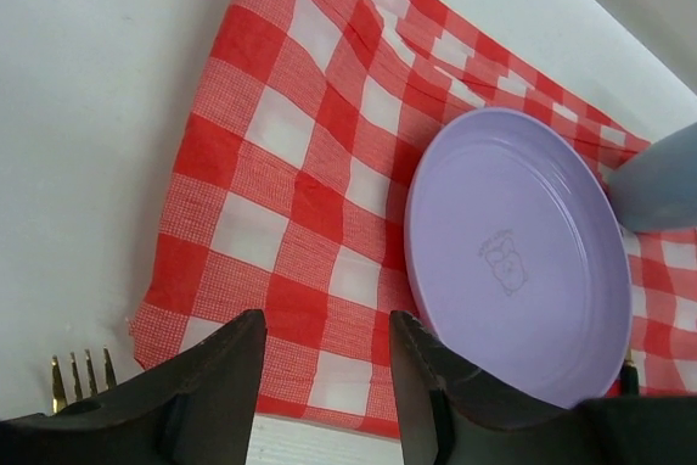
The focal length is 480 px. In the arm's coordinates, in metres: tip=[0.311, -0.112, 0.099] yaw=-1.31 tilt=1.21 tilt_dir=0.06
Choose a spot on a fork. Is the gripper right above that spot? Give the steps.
Fork: at (58, 390)
Going straight down, the gripper lands at: (251, 348)
Error right in the picture ~ -0.077 m
Error up in the picture ~ -0.020 m
Picture right, in the arm's axes = (cos(yaw), sin(yaw)) = (cos(-1.31), sin(-1.31)) = (0.258, -0.966)
Picture up, in the arm's axes = (-sin(yaw), cos(yaw)) = (0.966, 0.258)
Move = error right * picture right + error up * picture up = -0.077 * (0.258, -0.966) + (-0.020) * (0.966, 0.258) = (-0.039, 0.069) m
Target = tip + move = (0.311, -0.112) + (-0.039, 0.069) = (0.272, -0.043) m
Length of the move = sqrt((-0.039)**2 + 0.069**2) = 0.079 m
Lined up (within 0.02 m)? 0.079 >= 0.02, so no
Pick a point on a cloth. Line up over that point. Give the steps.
Cloth: at (337, 72)
Going straight down, the gripper lands at: (251, 348)
Error right in the picture ~ 0.030 m
Error up in the picture ~ 0.143 m
Picture right, in the arm's axes = (cos(yaw), sin(yaw)) = (cos(-1.31), sin(-1.31)) = (0.258, -0.966)
Picture up, in the arm's axes = (-sin(yaw), cos(yaw)) = (0.966, 0.258)
Move = error right * picture right + error up * picture up = 0.030 * (0.258, -0.966) + 0.143 * (0.966, 0.258) = (0.146, 0.008) m
Target = tip + move = (0.311, -0.112) + (0.146, 0.008) = (0.457, -0.104) m
Length of the move = sqrt(0.146**2 + 0.008**2) = 0.146 m
Lined up before moving (within 0.02 m)? 0.146 >= 0.02, so no
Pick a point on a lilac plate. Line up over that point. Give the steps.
Lilac plate: at (517, 261)
Going straight down, the gripper lands at: (251, 348)
Error right in the picture ~ 0.179 m
Error up in the picture ~ 0.065 m
Picture right, in the arm's axes = (cos(yaw), sin(yaw)) = (cos(-1.31), sin(-1.31)) = (0.258, -0.966)
Picture up, in the arm's axes = (-sin(yaw), cos(yaw)) = (0.966, 0.258)
Move = error right * picture right + error up * picture up = 0.179 * (0.258, -0.966) + 0.065 * (0.966, 0.258) = (0.109, -0.156) m
Target = tip + move = (0.311, -0.112) + (0.109, -0.156) = (0.420, -0.268) m
Length of the move = sqrt(0.109**2 + (-0.156)**2) = 0.190 m
Lined up before moving (within 0.02 m)? 0.190 >= 0.02, so no
